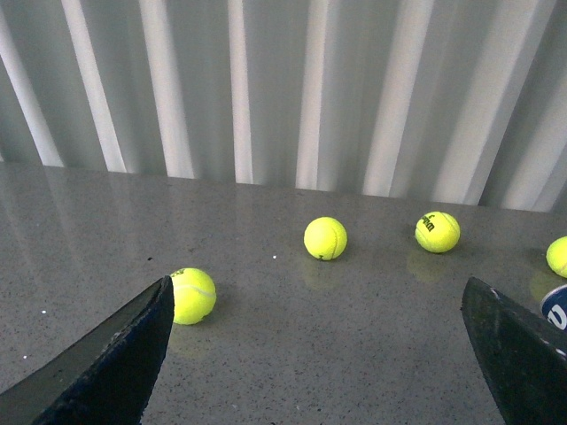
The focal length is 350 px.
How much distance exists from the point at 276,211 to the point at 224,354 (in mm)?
337

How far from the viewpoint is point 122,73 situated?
69.2 cm

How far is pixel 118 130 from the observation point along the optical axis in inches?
29.17

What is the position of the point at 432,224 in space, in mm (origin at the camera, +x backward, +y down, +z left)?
(-565, 11, -240)

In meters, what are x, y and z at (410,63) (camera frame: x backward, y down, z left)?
(-0.608, -0.268, -0.221)

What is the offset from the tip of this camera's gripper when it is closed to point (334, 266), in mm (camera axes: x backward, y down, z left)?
(-445, 53, -71)

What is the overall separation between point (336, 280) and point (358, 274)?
1.55 inches

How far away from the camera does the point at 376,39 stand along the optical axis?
0.607 metres

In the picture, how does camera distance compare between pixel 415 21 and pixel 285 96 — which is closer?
pixel 415 21

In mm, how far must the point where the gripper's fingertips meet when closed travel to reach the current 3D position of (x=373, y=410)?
314

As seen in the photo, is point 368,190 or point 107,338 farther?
point 368,190

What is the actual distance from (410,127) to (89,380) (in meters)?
0.695

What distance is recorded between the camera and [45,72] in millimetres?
714

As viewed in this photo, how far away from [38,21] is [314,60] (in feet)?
1.712

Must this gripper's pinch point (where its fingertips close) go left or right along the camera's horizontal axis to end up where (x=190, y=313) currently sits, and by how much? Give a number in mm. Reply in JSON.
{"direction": "left", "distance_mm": 116}

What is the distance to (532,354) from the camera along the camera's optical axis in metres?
0.075

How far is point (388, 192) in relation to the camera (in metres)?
0.744

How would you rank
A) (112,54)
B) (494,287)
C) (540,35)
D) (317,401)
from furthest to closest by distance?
(112,54)
(540,35)
(494,287)
(317,401)

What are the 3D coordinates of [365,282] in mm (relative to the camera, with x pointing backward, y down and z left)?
(-520, 94, -121)

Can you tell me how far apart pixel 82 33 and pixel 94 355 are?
74.7 cm

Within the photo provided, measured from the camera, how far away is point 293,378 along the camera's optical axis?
377 millimetres

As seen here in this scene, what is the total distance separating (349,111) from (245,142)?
0.213m

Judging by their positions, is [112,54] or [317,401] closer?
[317,401]

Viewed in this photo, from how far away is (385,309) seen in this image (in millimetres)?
474

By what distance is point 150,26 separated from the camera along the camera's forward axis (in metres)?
0.619

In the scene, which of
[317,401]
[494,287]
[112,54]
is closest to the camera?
[317,401]

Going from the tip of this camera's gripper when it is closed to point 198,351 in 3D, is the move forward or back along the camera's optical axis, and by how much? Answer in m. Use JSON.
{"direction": "forward", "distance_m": 0.297}
